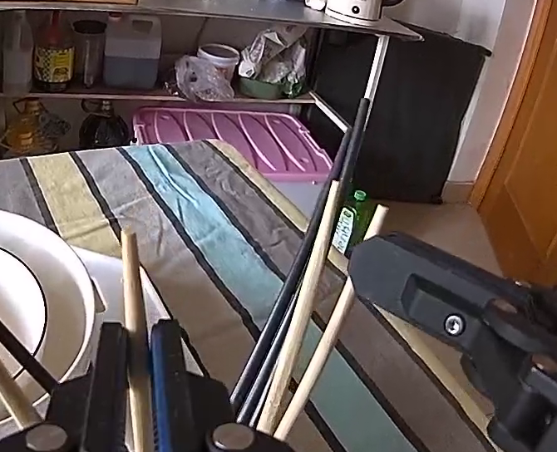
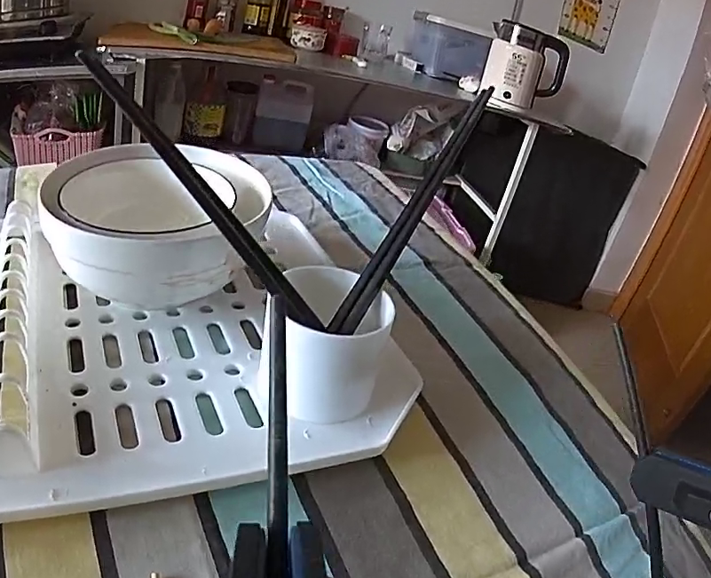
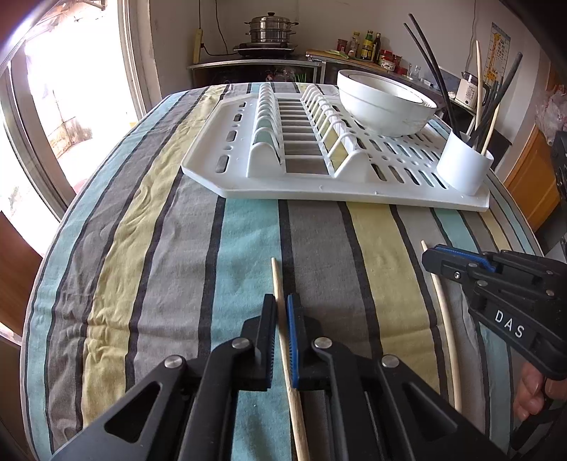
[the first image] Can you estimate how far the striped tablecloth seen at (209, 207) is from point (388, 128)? 146 centimeters
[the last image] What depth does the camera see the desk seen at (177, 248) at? 15 centimeters
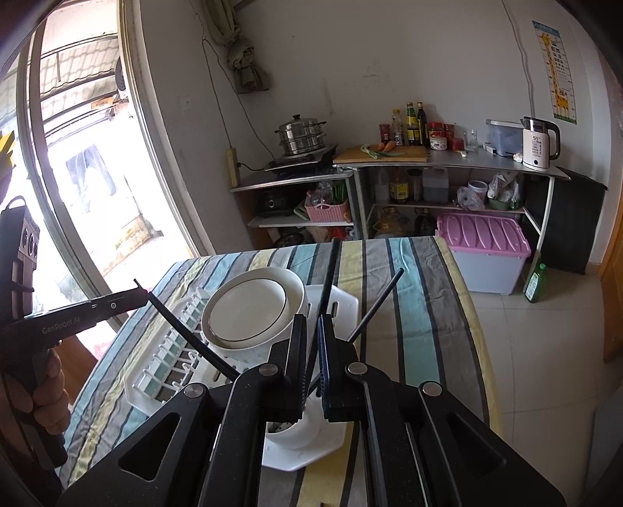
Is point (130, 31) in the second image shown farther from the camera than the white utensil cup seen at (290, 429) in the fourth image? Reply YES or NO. YES
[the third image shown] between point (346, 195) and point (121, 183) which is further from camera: Point (121, 183)
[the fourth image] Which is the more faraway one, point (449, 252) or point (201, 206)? Point (201, 206)
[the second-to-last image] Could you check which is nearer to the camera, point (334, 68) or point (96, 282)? Point (96, 282)
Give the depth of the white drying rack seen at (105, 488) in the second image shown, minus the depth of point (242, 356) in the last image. -5 centimeters
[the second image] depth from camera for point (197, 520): 23 centimeters
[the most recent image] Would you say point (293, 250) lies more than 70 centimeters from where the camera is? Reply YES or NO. NO
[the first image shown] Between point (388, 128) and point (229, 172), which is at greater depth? Point (388, 128)
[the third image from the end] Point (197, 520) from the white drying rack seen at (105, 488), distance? 5 centimeters
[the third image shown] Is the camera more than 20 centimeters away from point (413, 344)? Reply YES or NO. NO
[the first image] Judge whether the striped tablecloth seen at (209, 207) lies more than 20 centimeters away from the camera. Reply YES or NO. YES
